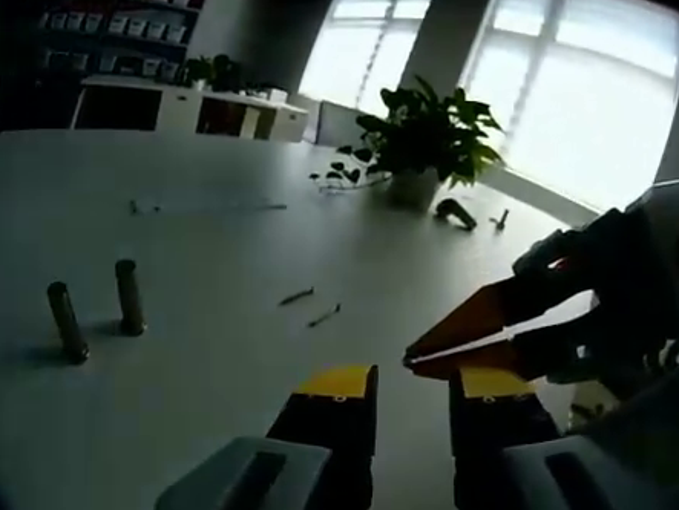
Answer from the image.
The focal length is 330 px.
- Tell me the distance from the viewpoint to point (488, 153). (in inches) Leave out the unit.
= 29.5
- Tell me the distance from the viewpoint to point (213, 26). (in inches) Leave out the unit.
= 155.6
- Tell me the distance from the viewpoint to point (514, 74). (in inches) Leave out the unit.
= 80.4
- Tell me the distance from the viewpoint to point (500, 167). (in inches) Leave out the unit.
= 89.0
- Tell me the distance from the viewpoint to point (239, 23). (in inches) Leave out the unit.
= 165.8
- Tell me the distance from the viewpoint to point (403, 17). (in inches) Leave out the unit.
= 109.5
